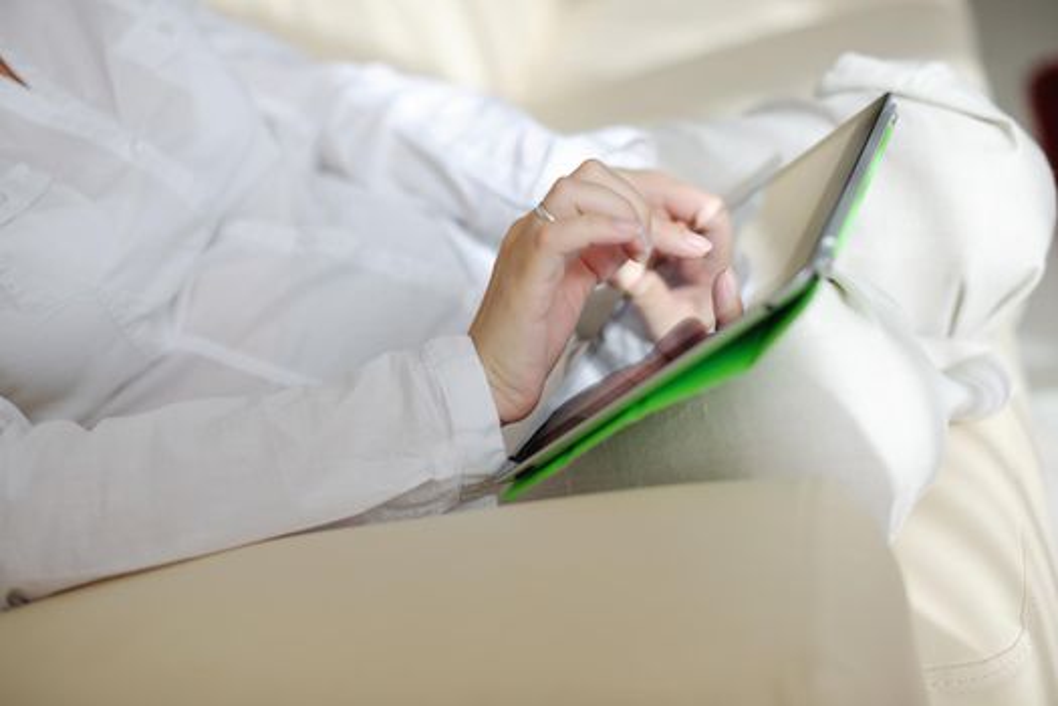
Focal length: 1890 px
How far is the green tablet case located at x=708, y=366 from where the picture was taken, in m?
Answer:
Around 0.797 meters.
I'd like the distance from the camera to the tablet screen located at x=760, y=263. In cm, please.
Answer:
Around 101.9 centimeters.
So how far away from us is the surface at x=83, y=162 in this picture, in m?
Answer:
Around 1.056 meters.
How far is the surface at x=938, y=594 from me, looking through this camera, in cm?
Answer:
Around 94.9 centimeters.
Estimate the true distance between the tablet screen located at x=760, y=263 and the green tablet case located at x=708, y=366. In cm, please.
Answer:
Around 23.4 centimeters.
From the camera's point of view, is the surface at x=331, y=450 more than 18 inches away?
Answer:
Yes.
